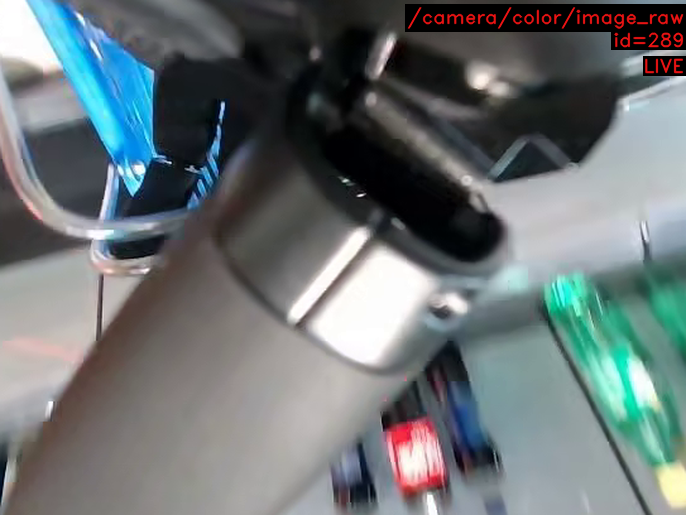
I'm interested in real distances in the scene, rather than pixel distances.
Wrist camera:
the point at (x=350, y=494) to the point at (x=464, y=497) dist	16.2 cm
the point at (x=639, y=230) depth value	40.7 cm
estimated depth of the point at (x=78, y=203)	64.4 cm
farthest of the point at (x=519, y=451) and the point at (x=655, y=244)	the point at (x=519, y=451)
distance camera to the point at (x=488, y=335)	62.6 cm
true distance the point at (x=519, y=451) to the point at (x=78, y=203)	81.2 cm
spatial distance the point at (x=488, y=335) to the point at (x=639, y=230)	27.8 cm
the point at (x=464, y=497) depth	53.1 cm
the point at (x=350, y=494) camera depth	50.3 cm
